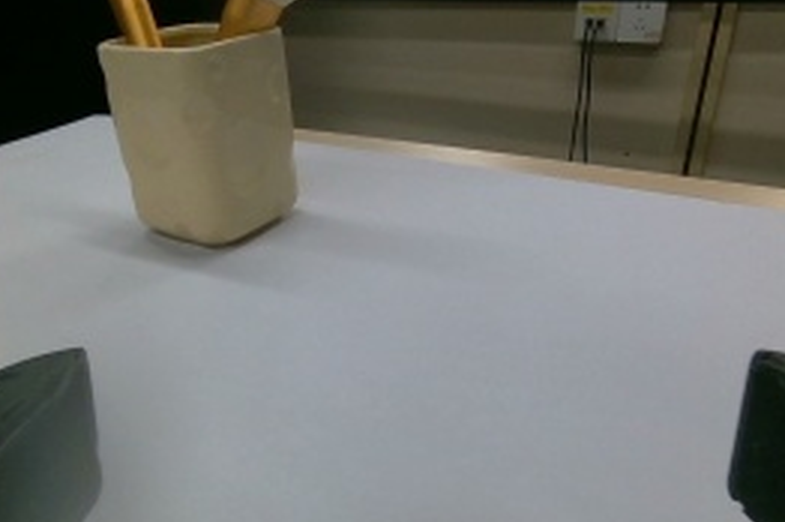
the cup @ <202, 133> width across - 10 cm.
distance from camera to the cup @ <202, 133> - 33 cm.
